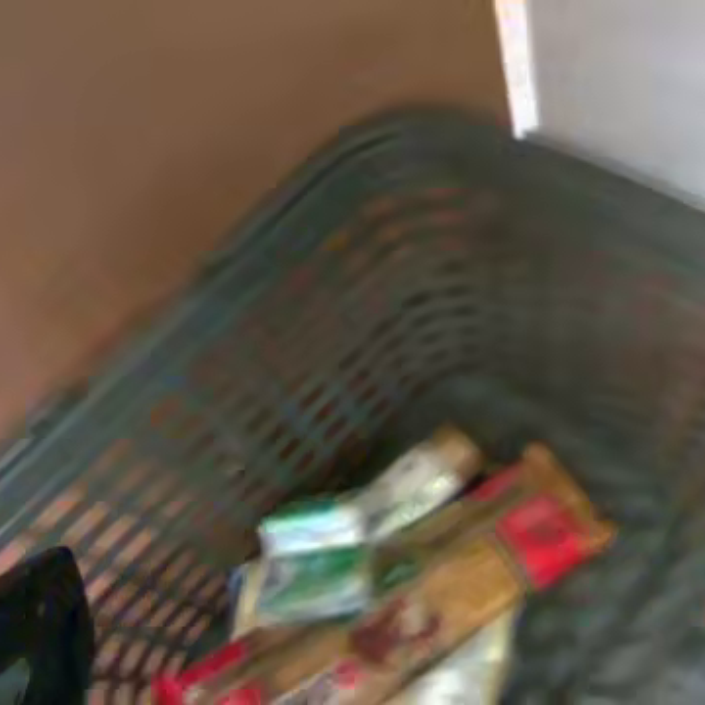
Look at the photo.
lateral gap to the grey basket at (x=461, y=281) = 0.039 m right.
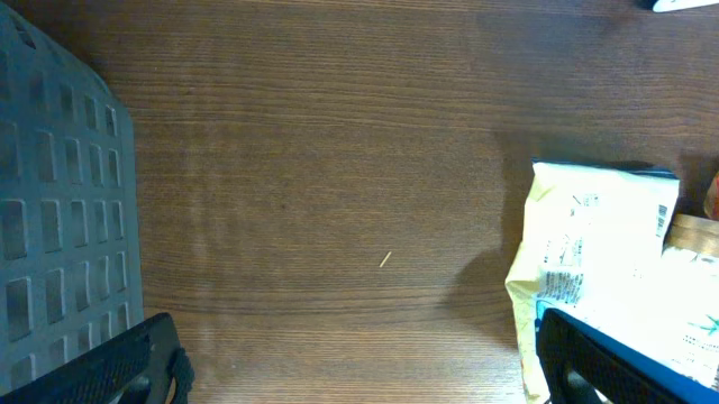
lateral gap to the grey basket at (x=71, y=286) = 0.162 m left.
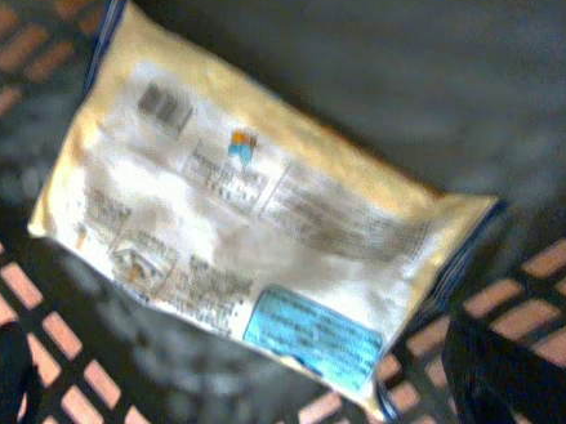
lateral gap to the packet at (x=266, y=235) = 0.014 m right.
